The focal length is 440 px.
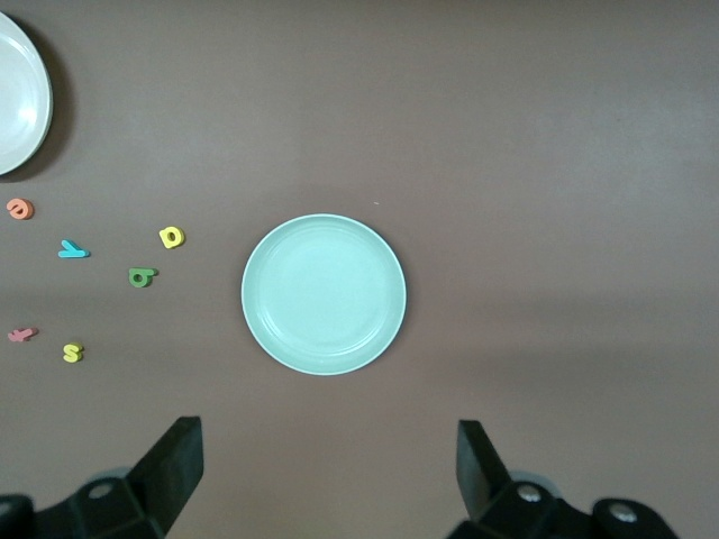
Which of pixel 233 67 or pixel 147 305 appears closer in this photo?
pixel 233 67

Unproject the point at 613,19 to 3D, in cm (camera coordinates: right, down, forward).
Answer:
(28.5, -28.6, 48.8)

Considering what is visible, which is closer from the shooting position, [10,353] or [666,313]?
[666,313]

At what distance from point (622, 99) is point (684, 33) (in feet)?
0.308

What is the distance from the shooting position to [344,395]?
22.39 inches

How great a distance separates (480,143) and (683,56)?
24.6 cm

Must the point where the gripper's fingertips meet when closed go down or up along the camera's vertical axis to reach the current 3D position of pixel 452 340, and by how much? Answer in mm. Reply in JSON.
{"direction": "down", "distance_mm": 28}

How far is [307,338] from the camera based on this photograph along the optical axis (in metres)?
0.552

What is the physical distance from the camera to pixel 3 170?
20.51 inches

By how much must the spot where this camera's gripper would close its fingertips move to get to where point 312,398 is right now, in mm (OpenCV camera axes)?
(-54, 107, 407)

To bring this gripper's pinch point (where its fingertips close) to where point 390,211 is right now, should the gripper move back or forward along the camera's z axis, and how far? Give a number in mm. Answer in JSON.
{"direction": "forward", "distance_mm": 366}

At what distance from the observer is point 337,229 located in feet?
1.719

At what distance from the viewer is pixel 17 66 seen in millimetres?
510

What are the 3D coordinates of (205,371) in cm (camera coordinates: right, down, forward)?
(-20.8, 13.2, 57.2)

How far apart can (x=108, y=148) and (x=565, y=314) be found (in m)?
0.603

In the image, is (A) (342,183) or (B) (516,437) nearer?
(A) (342,183)

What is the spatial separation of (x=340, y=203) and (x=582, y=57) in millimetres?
325

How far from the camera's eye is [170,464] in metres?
0.124

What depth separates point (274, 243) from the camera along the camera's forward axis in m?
0.524

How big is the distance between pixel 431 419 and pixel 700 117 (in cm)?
48.5

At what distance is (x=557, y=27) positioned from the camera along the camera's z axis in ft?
1.612

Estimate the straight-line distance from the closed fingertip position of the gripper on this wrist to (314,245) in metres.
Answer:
0.383

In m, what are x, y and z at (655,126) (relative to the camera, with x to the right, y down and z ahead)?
(0.343, -0.170, 0.503)

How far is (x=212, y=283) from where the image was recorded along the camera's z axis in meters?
0.552

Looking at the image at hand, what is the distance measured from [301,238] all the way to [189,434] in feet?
1.320
